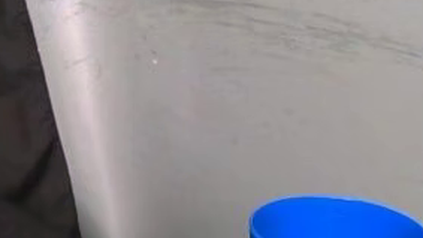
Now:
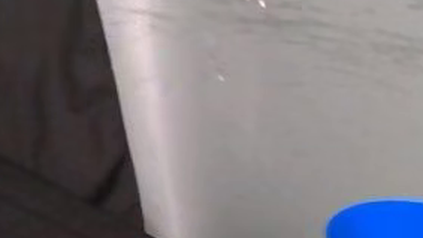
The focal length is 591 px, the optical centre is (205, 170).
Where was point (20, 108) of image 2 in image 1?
out of view
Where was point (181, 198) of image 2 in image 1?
[117, 186]
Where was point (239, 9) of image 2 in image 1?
out of view
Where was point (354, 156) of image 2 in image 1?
[292, 146]
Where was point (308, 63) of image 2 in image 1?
[244, 47]
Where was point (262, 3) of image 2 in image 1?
out of view
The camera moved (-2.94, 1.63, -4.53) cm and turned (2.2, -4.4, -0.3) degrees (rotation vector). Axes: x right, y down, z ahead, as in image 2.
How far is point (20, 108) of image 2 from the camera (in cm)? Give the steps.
In image 1: out of view, so can't triangulate
Depth by eye ≈ 87.8 cm
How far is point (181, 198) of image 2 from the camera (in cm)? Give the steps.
In image 1: (117, 186)
Lens distortion: small
With the camera's turn undone = (117, 186) rotated by (-2.2, 4.4, 0.3) degrees = (163, 208)
Disparity in x = 163 − 181 = -18 px
Pixels from centre = 163 − 205 = -42 px
Depth = (focal length × move right − pixels from centre × move ahead) ÷ disparity = (591 × (-2.94) − (-42) × (-4.53)) ÷ (-18) = (-1737.54 − 190.26) ÷ (-18) = -1927.8 ÷ (-18) = 107.1 cm
